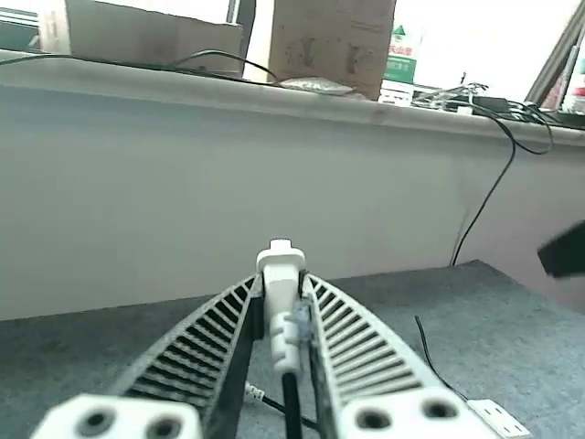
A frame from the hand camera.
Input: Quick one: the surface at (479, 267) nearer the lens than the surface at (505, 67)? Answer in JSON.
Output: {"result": true}
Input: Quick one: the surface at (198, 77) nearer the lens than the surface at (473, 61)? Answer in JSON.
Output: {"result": true}
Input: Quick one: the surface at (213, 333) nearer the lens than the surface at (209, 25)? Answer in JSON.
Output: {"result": true}
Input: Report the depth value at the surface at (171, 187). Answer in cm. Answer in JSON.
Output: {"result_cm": 46.9}
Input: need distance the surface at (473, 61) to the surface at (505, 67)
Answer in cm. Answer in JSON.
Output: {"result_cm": 10.6}
